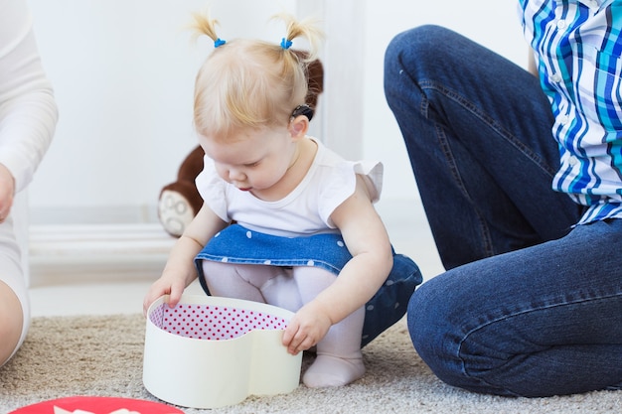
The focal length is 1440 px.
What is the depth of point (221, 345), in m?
1.620
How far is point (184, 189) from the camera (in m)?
2.483
